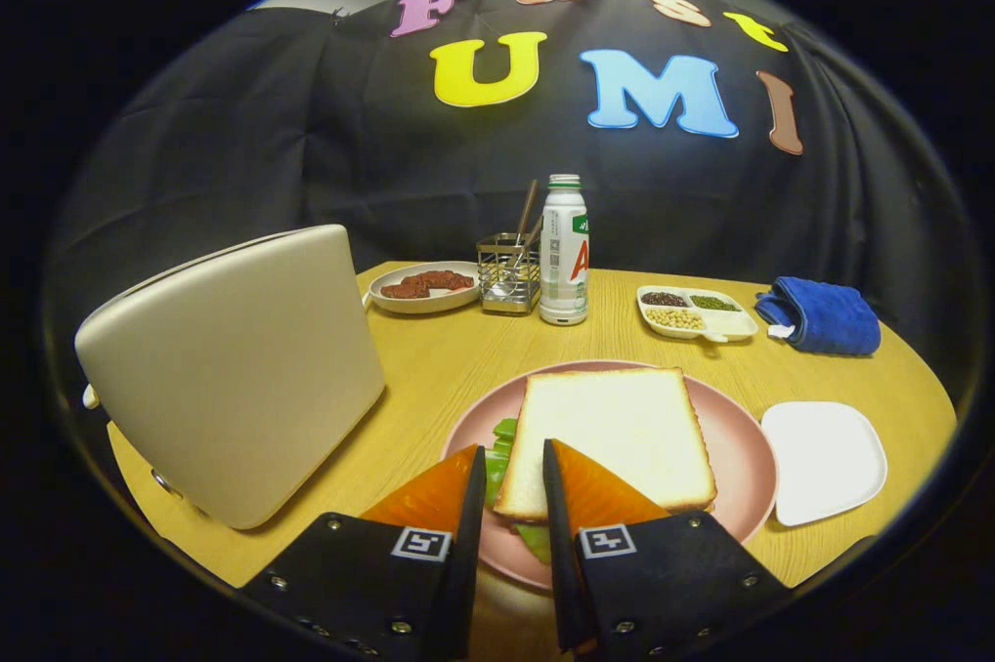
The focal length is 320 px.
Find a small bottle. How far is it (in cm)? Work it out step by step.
Location: (563, 233)
Edge pixels: (540, 249), (588, 249)
Size in the image = 588 - 540 = 48 px
Physical size ≈ 5.5 cm
Depth = focal length · physical size / size in the image = 320 · 5.5 / 48 = 36.7 cm
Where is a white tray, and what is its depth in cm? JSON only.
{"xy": [728, 323], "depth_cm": 34.4}
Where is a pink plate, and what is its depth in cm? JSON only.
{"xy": [741, 458], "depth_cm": 15.4}
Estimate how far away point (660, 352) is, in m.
0.323
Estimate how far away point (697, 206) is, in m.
0.597
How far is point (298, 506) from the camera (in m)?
0.139
